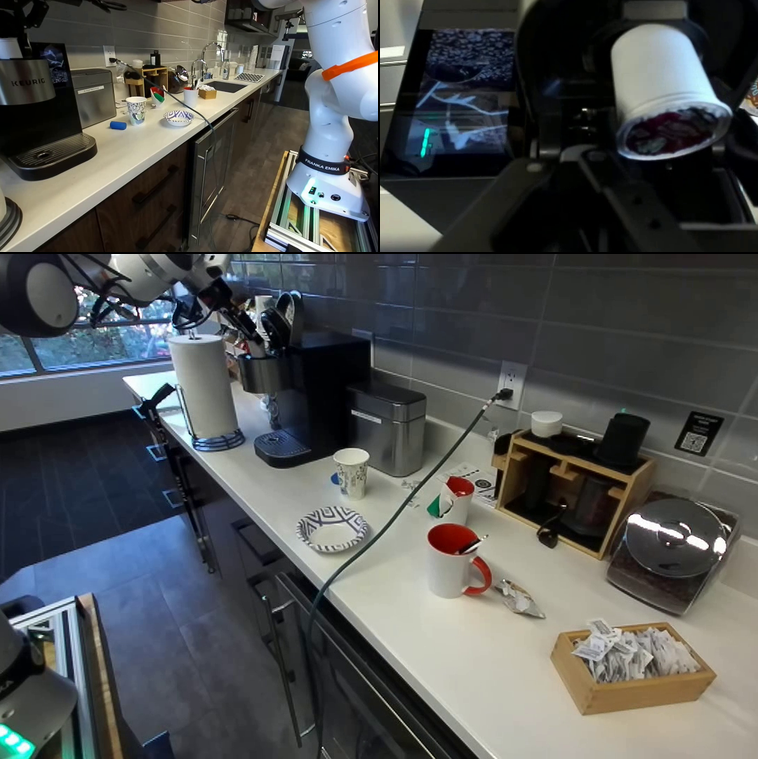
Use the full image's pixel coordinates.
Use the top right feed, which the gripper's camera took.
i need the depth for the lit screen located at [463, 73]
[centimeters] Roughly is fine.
Close to 26 cm.
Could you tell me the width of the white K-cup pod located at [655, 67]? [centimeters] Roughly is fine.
About 4 cm.
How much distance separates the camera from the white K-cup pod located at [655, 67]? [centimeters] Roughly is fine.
Depth: 15 cm.
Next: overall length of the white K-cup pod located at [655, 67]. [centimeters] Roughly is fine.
It's 5 cm long.
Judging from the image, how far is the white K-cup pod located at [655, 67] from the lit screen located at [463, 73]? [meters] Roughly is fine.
approx 0.16 m
